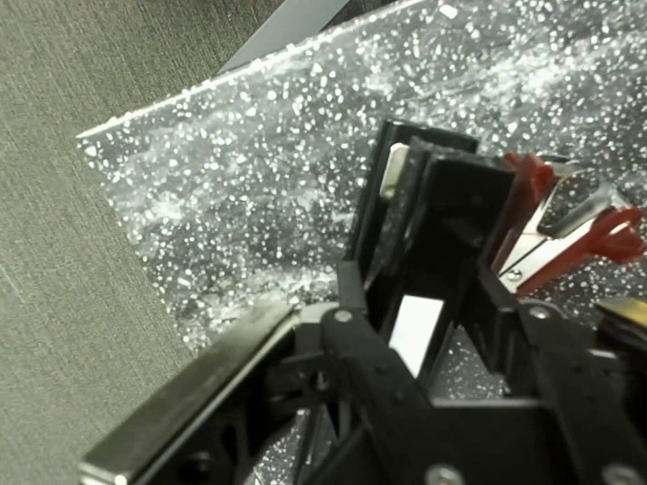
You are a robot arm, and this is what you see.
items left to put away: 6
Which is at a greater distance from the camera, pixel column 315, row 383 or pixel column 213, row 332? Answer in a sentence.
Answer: Ranking pixel column 315, row 383 and pixel column 213, row 332 by depth, the farther comes out as pixel column 213, row 332.
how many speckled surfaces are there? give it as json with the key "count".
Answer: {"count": 1}
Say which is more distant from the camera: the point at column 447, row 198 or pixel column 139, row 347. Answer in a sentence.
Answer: Depth comparison of the point at column 447, row 198 and pixel column 139, row 347: the farther is pixel column 139, row 347.
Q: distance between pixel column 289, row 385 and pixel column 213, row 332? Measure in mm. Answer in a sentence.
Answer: The direct distance between pixel column 289, row 385 and pixel column 213, row 332 works out to 98 millimetres.
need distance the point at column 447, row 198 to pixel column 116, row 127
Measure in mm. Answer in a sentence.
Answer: The estimated distance from pixel column 116, row 127 to the point at column 447, row 198 is 123 millimetres.
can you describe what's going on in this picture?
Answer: a dark gripper reaches down over a grey surface covered in white speckles, with a black object between its fingers. something with red handles and shiny metal parts lies just to the right. past the edge of the surface there's a plain greyish-brown area.
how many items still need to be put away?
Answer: there are 6 items left to put away.
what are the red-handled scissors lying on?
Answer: they're lying on the speckled grey surface.
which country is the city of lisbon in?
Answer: portugal
